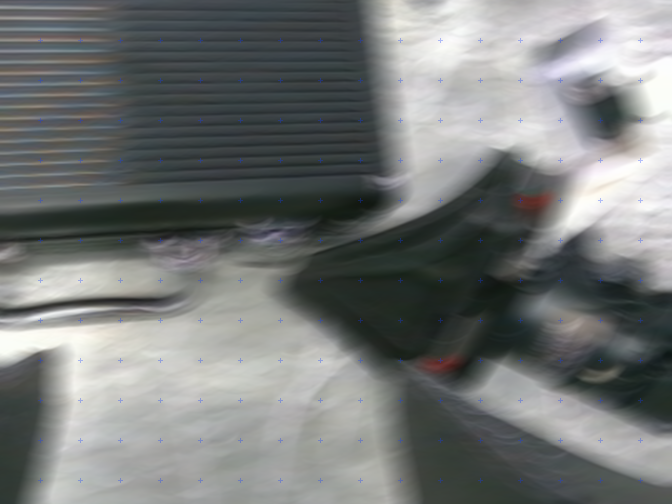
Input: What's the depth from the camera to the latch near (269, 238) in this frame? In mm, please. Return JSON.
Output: {"estimate_mm": 300}
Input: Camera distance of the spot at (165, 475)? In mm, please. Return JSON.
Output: {"estimate_mm": 304}
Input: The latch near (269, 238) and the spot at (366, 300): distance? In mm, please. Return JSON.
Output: {"estimate_mm": 54}
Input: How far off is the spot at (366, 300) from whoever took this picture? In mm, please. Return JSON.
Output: {"estimate_mm": 303}
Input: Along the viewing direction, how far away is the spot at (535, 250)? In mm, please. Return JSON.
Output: {"estimate_mm": 248}
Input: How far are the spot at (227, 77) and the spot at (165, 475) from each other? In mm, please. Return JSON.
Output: {"estimate_mm": 195}
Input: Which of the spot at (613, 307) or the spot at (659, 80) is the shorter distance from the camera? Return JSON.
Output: {"estimate": "spot at (659, 80)"}
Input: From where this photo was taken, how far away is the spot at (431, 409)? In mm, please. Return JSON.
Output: {"estimate_mm": 118}
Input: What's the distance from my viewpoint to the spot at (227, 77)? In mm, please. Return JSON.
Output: {"estimate_mm": 285}
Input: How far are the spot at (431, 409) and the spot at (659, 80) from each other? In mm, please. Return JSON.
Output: {"estimate_mm": 158}
